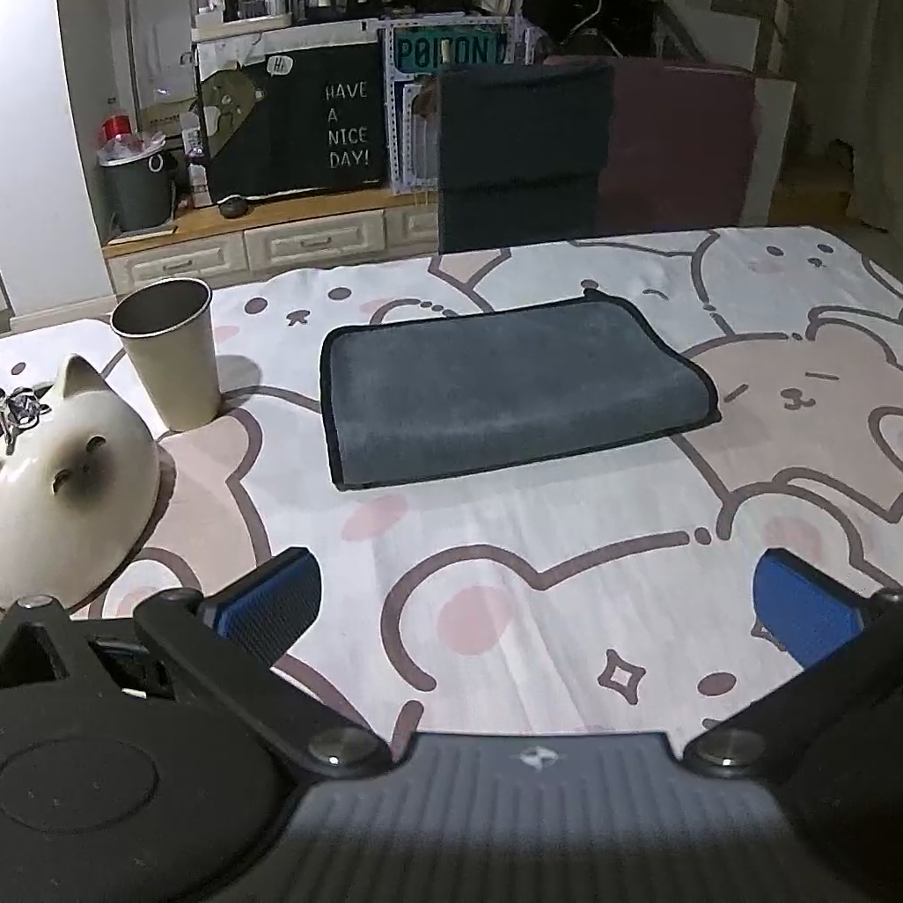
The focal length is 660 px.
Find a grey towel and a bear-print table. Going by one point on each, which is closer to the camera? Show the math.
Grey towel: pixel (504, 389), depth ~ 52.1 cm
Bear-print table: pixel (627, 552), depth ~ 42.0 cm
Compare the depths: 42.0 < 52.1
Answer: bear-print table
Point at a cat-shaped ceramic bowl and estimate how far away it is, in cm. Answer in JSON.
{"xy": [51, 490], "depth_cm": 31.3}
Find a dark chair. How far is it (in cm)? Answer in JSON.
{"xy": [522, 156], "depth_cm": 128.1}
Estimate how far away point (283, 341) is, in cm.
57.7
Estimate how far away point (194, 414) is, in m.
0.474
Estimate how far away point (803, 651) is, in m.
0.114
